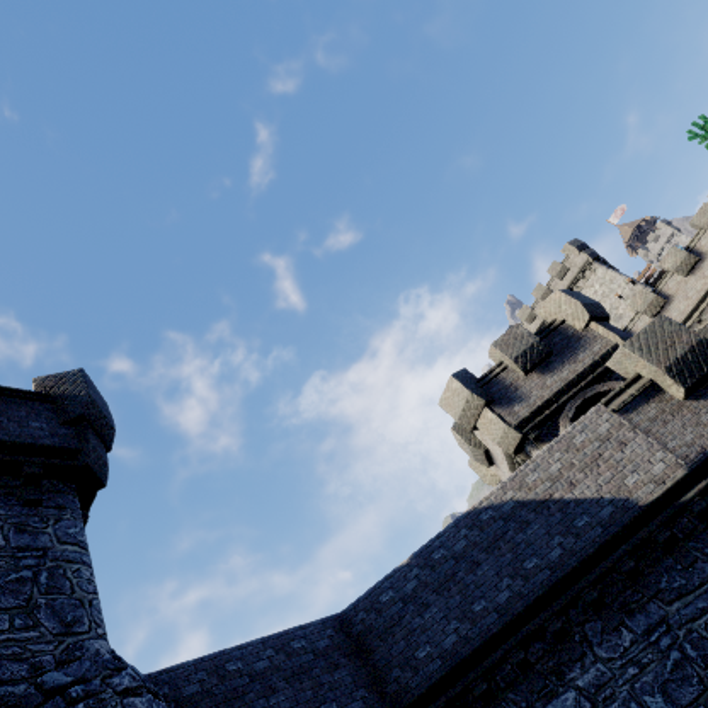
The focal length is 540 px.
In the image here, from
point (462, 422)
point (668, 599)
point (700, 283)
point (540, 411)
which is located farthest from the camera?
point (700, 283)

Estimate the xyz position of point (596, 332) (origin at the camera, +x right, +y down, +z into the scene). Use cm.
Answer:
(880, -67, 2007)

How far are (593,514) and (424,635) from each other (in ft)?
15.2

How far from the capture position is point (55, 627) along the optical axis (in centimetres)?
823

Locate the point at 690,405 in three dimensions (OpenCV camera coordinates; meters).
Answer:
(7.86, 1.28, 12.86)

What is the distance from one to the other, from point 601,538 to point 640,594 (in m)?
1.29

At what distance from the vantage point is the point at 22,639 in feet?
25.6

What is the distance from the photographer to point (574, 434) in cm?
1341

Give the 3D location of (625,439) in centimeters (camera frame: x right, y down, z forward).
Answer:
(639, 209, 1284)

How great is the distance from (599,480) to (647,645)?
345 centimetres

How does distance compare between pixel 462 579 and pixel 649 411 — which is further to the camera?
pixel 649 411

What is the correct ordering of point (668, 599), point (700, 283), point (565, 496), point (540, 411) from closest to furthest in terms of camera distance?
1. point (668, 599)
2. point (565, 496)
3. point (540, 411)
4. point (700, 283)

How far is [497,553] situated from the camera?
12.3 meters

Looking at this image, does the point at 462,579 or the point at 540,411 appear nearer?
the point at 462,579

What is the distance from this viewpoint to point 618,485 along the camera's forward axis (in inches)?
482

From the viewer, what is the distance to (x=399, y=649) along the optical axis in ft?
38.5

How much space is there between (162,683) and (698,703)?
10.1 metres

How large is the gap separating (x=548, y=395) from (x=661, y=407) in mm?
6056

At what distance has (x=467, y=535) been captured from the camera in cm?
1281

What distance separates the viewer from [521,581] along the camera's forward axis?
38.4ft

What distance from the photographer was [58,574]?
910 cm

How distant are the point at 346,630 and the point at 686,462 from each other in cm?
857

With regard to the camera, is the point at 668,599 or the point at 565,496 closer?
the point at 668,599
